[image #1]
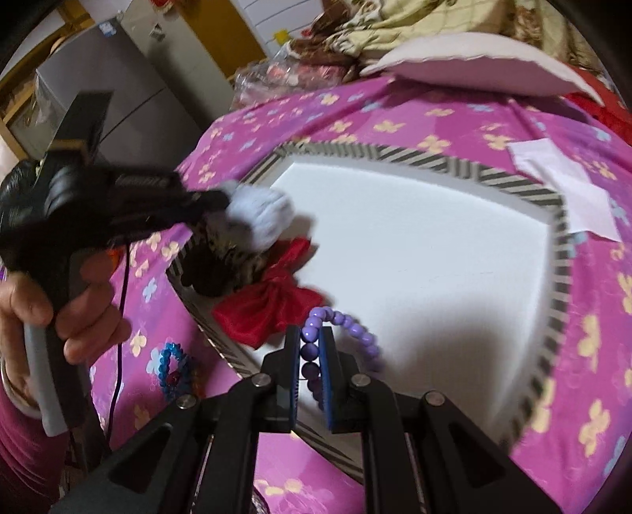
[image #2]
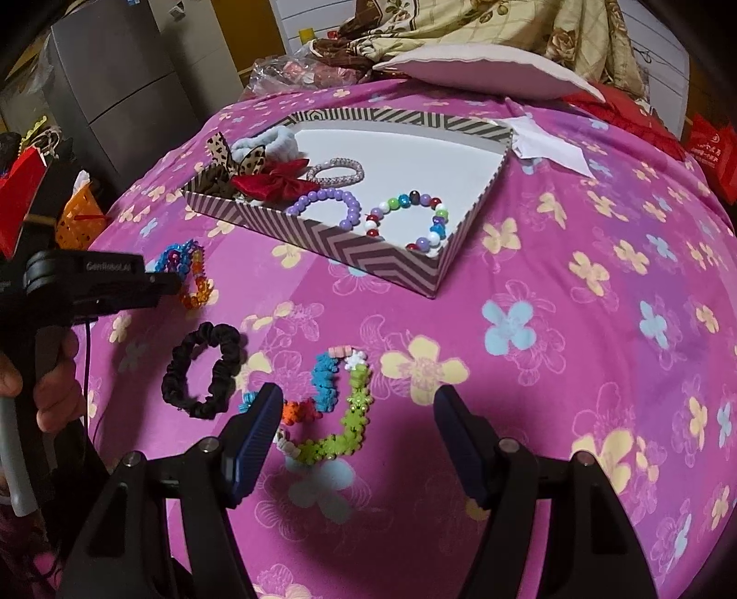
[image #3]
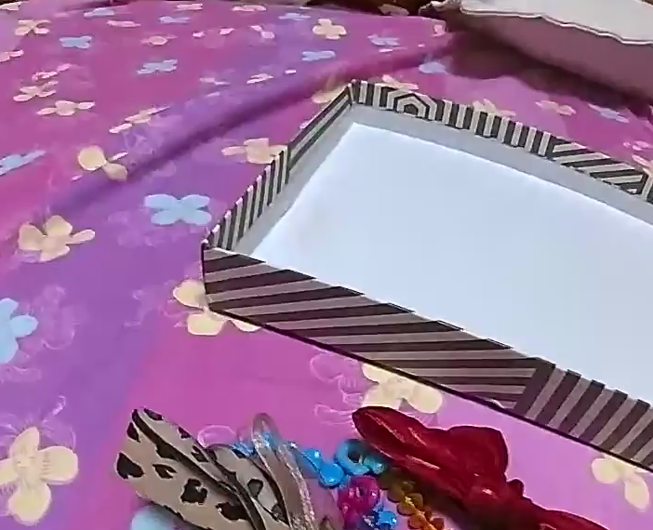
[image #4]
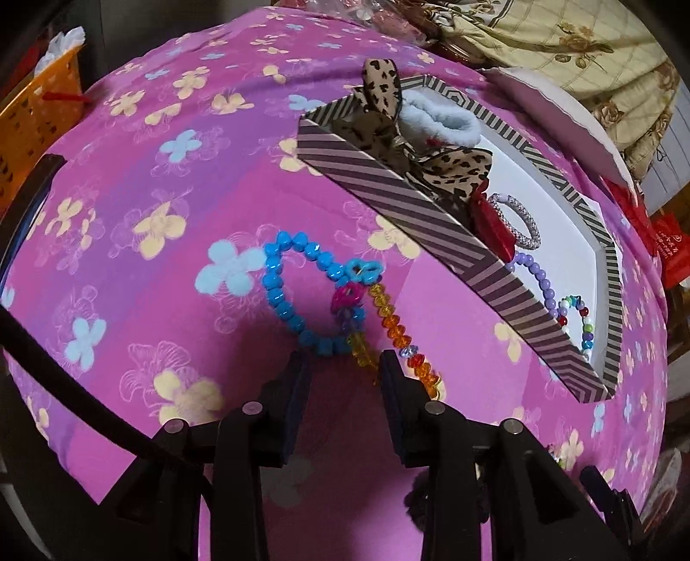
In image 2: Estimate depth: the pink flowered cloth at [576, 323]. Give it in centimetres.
around 13.4 cm
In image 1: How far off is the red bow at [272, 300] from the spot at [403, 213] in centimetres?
around 13.2 cm
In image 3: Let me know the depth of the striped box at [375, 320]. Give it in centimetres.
around 22.8 cm
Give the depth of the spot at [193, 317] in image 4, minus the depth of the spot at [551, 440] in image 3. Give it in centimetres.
-10.2 cm
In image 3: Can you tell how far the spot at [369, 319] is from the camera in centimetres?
around 22.9 cm
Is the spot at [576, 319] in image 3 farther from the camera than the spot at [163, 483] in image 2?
yep
